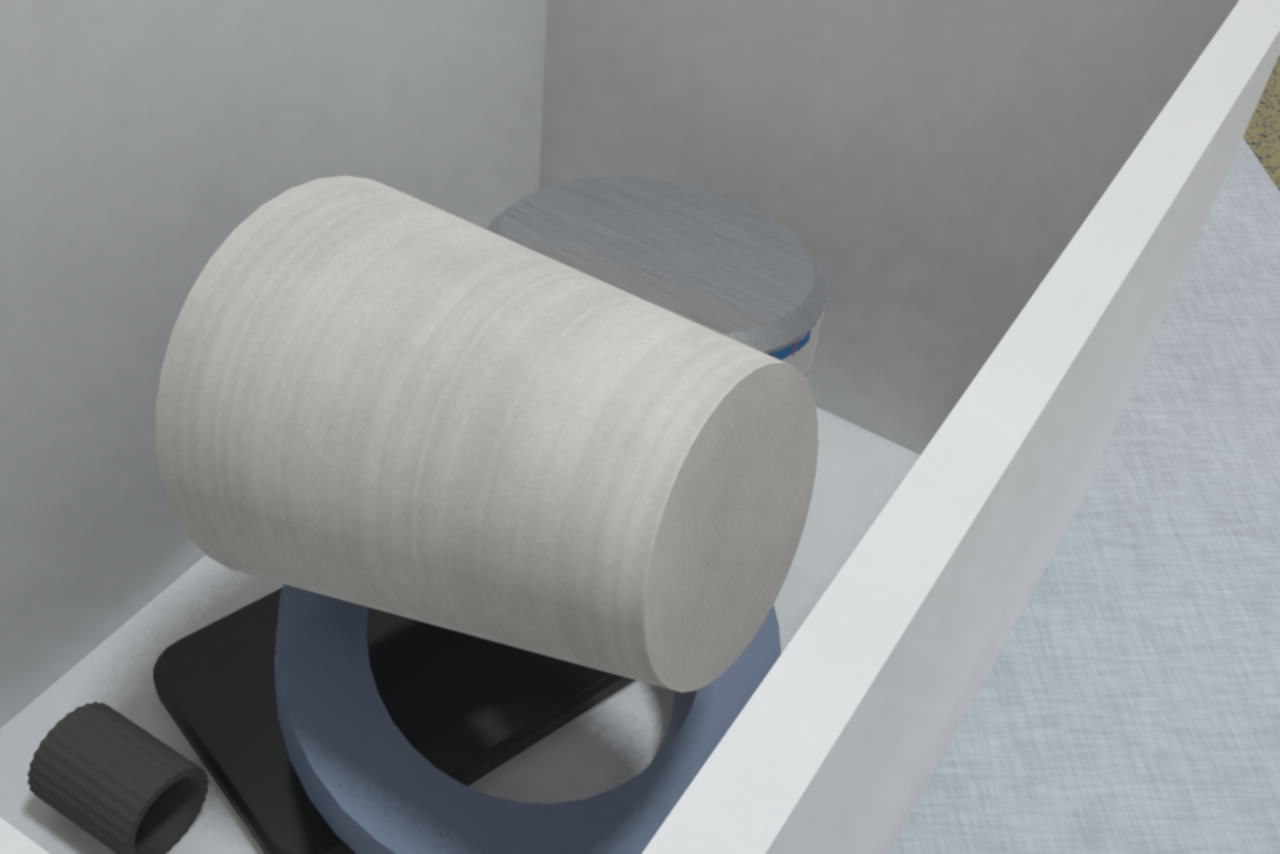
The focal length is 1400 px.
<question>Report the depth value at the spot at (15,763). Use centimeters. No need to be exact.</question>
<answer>roughly 32 cm</answer>
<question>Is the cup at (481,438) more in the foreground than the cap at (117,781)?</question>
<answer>yes</answer>
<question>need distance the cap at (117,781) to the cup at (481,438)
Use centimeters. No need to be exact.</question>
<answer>roughly 13 cm</answer>
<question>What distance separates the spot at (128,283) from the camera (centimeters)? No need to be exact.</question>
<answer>roughly 30 cm</answer>
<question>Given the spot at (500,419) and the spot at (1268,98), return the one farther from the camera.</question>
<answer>the spot at (1268,98)</answer>
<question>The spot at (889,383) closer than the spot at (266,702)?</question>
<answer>no</answer>
